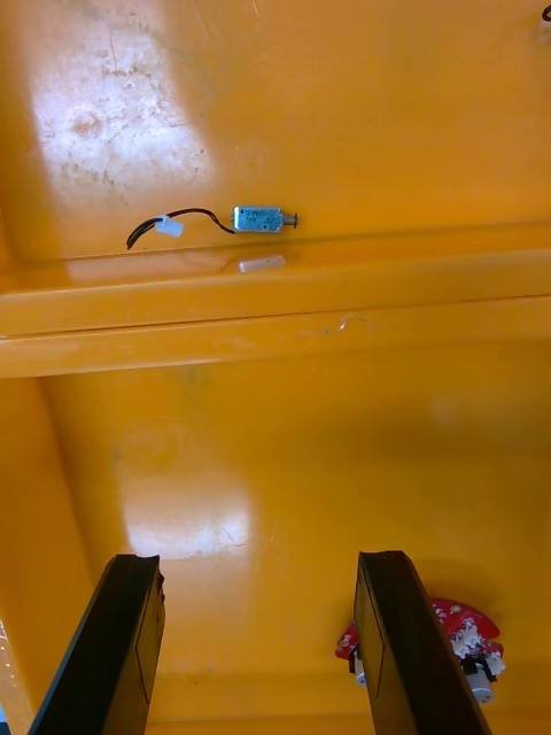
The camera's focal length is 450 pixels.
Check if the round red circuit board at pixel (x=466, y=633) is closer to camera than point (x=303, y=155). No
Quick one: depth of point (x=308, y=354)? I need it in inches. About 6.1 in
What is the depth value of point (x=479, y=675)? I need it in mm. About 254 mm
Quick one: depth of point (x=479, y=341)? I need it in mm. About 151 mm
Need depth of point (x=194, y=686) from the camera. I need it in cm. About 29.1 cm
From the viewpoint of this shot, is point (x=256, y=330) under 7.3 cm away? No
